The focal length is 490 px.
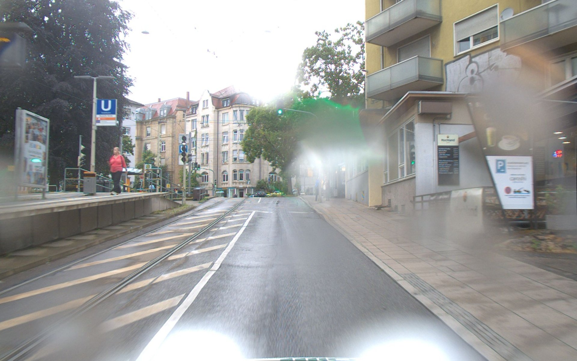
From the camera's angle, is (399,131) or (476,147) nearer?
(476,147)

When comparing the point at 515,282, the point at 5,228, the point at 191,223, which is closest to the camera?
the point at 515,282

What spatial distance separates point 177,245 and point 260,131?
60801 mm

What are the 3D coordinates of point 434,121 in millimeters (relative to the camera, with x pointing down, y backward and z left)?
(-2039, -18371, -5334)

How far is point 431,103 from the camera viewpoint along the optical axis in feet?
58.6

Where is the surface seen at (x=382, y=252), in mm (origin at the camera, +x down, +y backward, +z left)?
(1476, -10080, -1848)

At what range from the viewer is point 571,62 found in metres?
17.2

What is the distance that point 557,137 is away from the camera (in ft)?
59.9

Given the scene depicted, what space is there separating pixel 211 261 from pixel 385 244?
4.35m

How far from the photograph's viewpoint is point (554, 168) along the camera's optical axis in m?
19.9

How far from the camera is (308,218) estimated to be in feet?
63.7

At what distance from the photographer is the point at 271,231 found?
1390 cm

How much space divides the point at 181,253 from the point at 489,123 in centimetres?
708

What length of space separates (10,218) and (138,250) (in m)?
2.36

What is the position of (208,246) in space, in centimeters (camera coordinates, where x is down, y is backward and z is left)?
(142, -1047, 184)

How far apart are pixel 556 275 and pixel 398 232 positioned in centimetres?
635

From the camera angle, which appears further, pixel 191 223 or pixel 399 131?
pixel 399 131

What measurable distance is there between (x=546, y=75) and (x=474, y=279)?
45.3ft

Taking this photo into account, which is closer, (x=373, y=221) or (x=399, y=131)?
(x=373, y=221)

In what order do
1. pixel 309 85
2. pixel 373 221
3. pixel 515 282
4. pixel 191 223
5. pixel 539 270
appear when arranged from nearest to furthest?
pixel 515 282
pixel 539 270
pixel 191 223
pixel 373 221
pixel 309 85

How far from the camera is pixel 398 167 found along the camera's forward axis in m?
25.5

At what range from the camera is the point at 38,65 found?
35.3 metres

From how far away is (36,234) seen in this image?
1004cm
